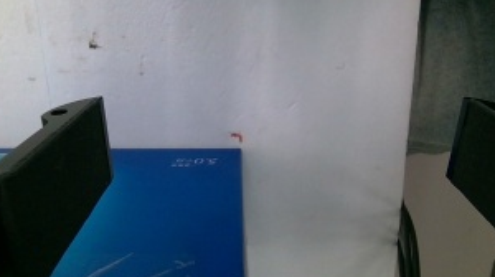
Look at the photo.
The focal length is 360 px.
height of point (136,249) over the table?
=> Roughly 0.134m
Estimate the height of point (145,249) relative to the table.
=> Roughly 0.134m
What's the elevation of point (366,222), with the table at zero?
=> Roughly 0.000m
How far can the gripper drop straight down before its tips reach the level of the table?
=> Roughly 0.177m
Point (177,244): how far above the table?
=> Roughly 0.130m
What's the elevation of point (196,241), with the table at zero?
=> Roughly 0.128m
